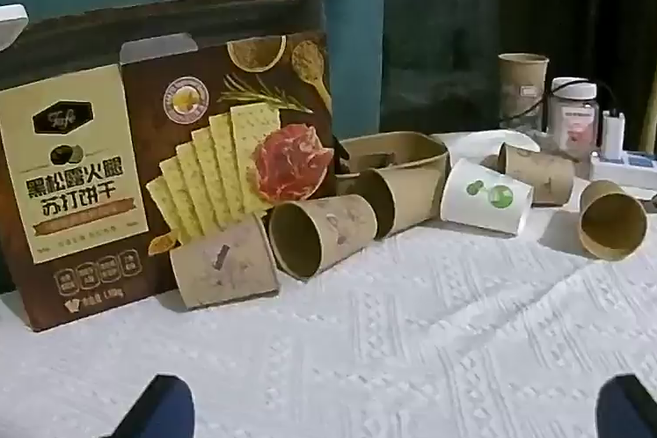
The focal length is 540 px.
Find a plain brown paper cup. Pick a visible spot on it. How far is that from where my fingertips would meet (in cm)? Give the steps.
Where the fingertips would meet: pixel (391, 371), depth ≈ 13.1 cm
Plain brown paper cup: pixel (318, 231), depth ≈ 46.9 cm
Forward = object depth − fingertip depth = 46.9 − 13.1 = 33.8 cm
Right of the fingertips ≈ -6.4 cm
Down from the fingertips ≈ -3.3 cm
Total distance = √(forward² + right² + down²) = √(33.8² + (-6.4)² + (-3.3)²) = 34.6 cm
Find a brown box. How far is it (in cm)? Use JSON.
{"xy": [93, 120], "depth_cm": 38.7}
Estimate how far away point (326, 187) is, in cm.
55.1
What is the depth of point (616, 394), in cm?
9.5
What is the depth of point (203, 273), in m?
0.43
